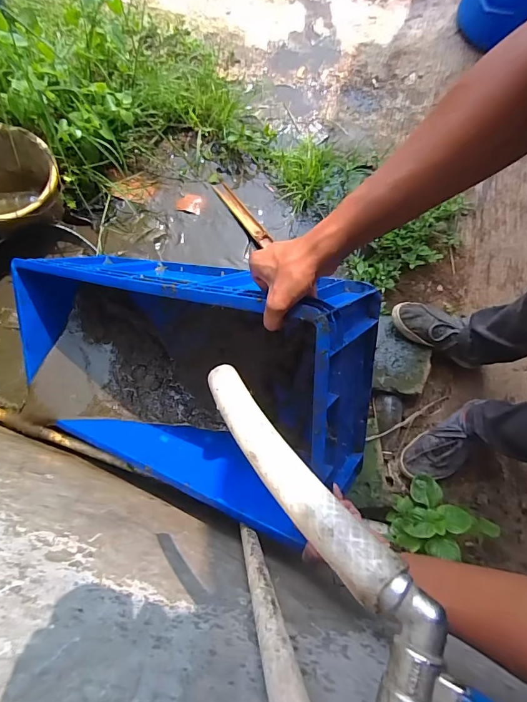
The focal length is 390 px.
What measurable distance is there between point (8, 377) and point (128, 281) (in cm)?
59.8

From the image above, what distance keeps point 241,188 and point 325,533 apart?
1.231m

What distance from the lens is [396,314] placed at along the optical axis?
0.940 m

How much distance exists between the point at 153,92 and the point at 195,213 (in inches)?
13.92

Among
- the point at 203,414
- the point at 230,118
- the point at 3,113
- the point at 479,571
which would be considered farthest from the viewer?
the point at 230,118

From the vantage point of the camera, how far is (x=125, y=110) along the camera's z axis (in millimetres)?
975

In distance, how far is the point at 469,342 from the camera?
35.11 inches

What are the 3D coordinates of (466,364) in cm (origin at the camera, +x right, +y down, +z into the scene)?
(49.4, 3.1, 97.2)

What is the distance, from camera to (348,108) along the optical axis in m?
1.200

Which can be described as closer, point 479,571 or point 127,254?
point 479,571

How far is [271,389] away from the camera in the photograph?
0.708 meters

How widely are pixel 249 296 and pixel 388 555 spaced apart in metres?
0.345

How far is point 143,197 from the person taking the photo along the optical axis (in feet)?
3.597

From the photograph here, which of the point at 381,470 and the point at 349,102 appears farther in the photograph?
the point at 349,102

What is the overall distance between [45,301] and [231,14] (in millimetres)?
1188

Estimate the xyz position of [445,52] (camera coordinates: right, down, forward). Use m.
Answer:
(0.581, -0.965, 1.240)

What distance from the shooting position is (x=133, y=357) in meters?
0.809

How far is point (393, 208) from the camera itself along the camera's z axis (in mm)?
335

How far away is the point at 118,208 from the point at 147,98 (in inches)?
12.61

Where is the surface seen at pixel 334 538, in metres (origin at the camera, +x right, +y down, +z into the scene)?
(0.026, 0.070, 0.149)

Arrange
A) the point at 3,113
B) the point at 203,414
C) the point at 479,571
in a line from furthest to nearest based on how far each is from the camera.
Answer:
the point at 3,113, the point at 203,414, the point at 479,571

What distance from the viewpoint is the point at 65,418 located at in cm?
77.5

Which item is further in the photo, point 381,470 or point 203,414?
point 381,470
